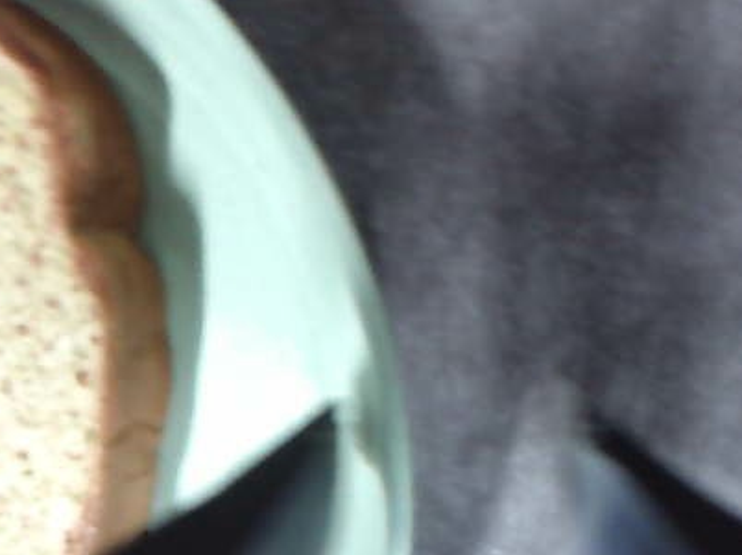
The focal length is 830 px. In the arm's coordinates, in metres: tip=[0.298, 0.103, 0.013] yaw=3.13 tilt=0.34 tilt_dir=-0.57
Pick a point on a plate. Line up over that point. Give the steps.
Plate: at (277, 325)
Spot straight below the gripper: (457, 419)
Error right in the image ≈ -0.033 m
Error up in the image ≈ 0.013 m
Image right, in the arm's axes = (cos(yaw), sin(yaw)) = (cos(3.13), sin(3.13)) = (-1.000, 0.012)
Image up, in the arm's axes = (-sin(yaw), cos(yaw)) = (-0.012, -1.000)
Move = error right · image right + error up · image up = -0.033 · (-1.000, 0.012) + 0.013 · (-0.012, -1.000) = (0.033, -0.013) m
Goal = tip + move = (0.298, 0.103) + (0.033, -0.013) = (0.331, 0.090) m
Length of the move = √(0.033² + (-0.013)²) = 0.035 m
Lined up to begin with (within 0.02 m)? 0.035 ≥ 0.02, so no
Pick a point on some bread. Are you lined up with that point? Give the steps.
Bread: at (13, 340)
Spot straight below the gripper: (457, 419)
Error right in the image ≈ -0.070 m
Error up in the image ≈ 0.011 m
Image right, in the arm's axes = (cos(yaw), sin(yaw)) = (cos(3.13), sin(3.13)) = (-1.000, 0.012)
Image up, in the arm's axes = (-sin(yaw), cos(yaw)) = (-0.012, -1.000)
Move = error right · image right + error up · image up = -0.070 · (-1.000, 0.012) + 0.011 · (-0.012, -1.000) = (0.070, -0.012) m
Goal = tip + move = (0.298, 0.103) + (0.070, -0.012) = (0.368, 0.091) m
Length of the move = √(0.070² + (-0.012)²) = 0.071 m
Lined up (within 0.02 m)? 0.071 ≥ 0.02, so no
